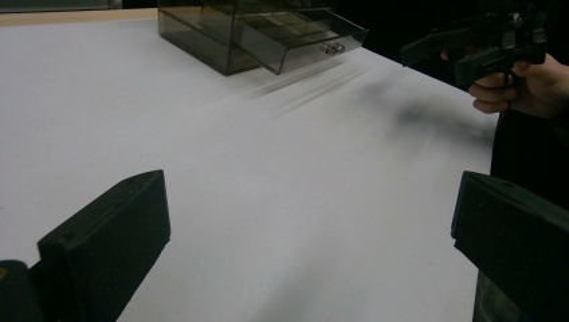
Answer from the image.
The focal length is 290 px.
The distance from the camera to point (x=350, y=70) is 47.8 cm.
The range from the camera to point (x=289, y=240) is 19.6 cm.
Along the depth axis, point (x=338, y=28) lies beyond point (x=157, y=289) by 31.8 cm.
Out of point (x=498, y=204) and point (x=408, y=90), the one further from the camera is point (x=408, y=90).
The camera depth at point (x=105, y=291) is 6.2 cm.
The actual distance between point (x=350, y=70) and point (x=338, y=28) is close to 7.0 cm.
